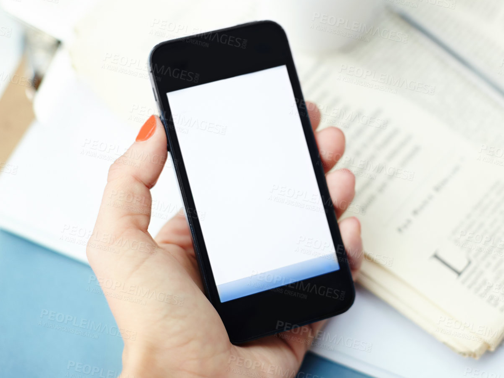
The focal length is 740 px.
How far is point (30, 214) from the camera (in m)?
0.34
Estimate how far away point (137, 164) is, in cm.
27.9
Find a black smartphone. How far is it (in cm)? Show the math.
Location: (250, 179)
Endpoints: (211, 32), (293, 326)
Apparent size = sqrt((293 - 211)^2 + (326 - 32)^2) = 305 px
Physical size ≈ 11.8 cm
Depth = focal length * physical size / apparent size = 740 * 11.8 / 305 = 28.6 cm
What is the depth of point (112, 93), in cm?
34.2
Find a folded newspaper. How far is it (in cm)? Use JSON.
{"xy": [424, 124], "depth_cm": 34.6}
